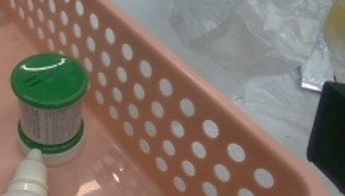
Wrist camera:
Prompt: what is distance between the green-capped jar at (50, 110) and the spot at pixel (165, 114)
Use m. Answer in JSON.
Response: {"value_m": 0.057}

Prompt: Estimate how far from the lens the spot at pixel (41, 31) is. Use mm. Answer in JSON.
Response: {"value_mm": 239}

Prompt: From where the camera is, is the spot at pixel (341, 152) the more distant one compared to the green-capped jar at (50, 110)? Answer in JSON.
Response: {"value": false}

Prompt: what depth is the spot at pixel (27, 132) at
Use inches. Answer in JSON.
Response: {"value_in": 7.0}

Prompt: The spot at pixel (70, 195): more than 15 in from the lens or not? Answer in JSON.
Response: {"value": false}

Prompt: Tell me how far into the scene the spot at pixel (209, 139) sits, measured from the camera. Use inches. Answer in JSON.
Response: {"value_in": 6.2}

